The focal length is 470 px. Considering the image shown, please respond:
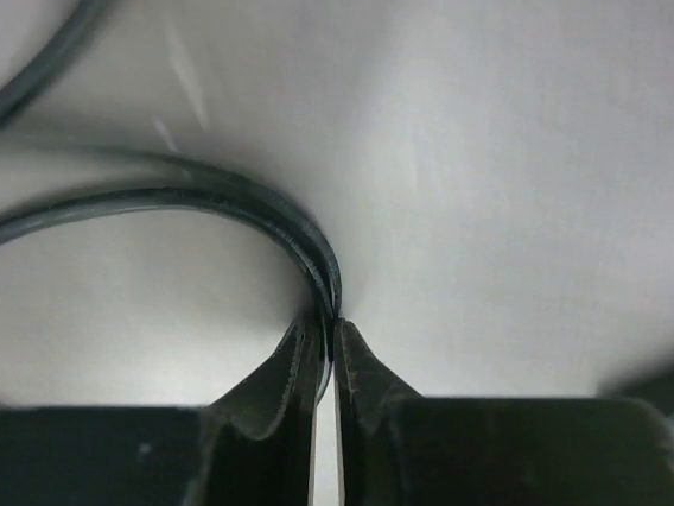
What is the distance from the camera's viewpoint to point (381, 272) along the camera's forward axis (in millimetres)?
147

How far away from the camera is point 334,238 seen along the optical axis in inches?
5.33

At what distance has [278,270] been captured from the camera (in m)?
0.137

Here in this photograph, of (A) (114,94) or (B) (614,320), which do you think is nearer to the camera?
(A) (114,94)

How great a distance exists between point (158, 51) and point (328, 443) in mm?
159

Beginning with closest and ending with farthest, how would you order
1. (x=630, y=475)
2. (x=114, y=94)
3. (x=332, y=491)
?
1. (x=630, y=475)
2. (x=114, y=94)
3. (x=332, y=491)

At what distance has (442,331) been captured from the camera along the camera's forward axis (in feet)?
0.556

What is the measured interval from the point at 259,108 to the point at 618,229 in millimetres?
128

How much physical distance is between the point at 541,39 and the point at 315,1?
0.189ft

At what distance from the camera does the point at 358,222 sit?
134 millimetres

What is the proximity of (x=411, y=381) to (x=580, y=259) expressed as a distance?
0.077 meters

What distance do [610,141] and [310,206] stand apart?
9.1 centimetres

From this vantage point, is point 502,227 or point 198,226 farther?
point 502,227

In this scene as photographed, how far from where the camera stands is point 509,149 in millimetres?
132

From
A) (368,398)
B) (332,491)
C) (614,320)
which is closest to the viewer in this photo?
(368,398)

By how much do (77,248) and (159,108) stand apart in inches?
1.72

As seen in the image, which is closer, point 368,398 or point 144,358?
point 368,398

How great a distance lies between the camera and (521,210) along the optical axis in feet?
0.477

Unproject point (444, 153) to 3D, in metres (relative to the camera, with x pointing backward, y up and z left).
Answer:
(-0.128, 0.027, -0.029)

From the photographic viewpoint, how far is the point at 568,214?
151 millimetres

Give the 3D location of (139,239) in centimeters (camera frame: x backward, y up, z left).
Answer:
(-12.2, 0.4, 5.2)

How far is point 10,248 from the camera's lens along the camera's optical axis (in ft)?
0.378

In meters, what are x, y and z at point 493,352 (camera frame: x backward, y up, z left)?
(-0.183, -0.039, -0.062)
